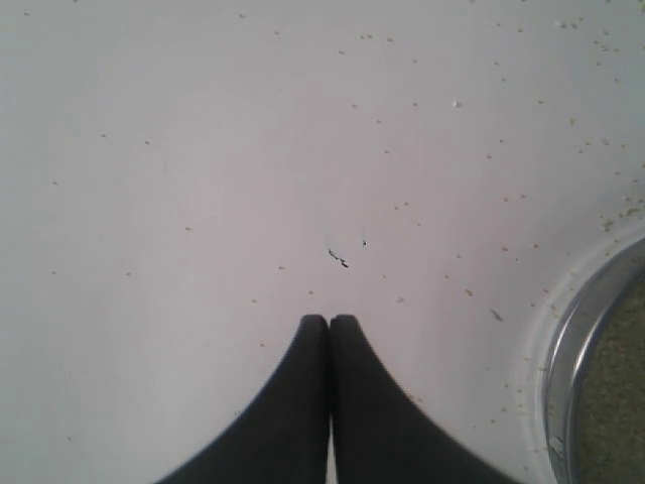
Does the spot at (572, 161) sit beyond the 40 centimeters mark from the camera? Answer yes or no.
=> No.
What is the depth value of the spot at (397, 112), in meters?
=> 0.271
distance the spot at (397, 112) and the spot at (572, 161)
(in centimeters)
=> 9.6
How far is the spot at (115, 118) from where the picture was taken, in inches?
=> 11.1
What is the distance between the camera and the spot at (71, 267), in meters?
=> 0.281
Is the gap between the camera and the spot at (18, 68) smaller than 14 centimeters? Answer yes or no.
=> No.
